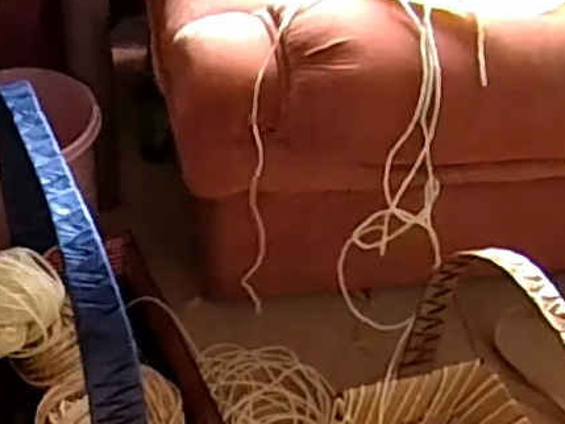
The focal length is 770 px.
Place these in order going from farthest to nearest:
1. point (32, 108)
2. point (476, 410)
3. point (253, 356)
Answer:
1. point (253, 356)
2. point (476, 410)
3. point (32, 108)

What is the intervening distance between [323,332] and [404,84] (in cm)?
53.3

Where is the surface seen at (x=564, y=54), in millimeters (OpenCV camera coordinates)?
(317, -175, 899)

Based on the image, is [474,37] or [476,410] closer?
[474,37]

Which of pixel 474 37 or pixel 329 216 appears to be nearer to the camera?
pixel 474 37

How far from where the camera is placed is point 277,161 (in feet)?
3.016

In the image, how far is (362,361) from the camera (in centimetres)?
124.1

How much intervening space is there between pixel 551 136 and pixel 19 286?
2.334ft

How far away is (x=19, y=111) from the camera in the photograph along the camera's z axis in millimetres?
816

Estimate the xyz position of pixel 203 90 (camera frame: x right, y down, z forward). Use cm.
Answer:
(-9.3, -13.9, 90.2)

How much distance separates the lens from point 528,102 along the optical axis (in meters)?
0.935

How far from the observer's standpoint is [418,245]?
1.112 meters

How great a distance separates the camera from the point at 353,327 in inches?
49.27

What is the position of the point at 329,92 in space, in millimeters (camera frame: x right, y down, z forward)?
(51, -129, 857)

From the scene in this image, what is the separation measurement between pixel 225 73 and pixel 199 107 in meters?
0.062

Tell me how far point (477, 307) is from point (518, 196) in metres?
0.252

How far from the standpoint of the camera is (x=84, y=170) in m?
1.243

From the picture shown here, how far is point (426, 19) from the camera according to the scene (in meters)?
0.886

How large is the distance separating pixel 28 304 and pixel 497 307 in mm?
758

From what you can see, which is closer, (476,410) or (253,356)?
(476,410)

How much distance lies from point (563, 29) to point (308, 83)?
0.938ft

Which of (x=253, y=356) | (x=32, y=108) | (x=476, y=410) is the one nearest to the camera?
(x=32, y=108)

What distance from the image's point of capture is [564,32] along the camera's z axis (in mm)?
882
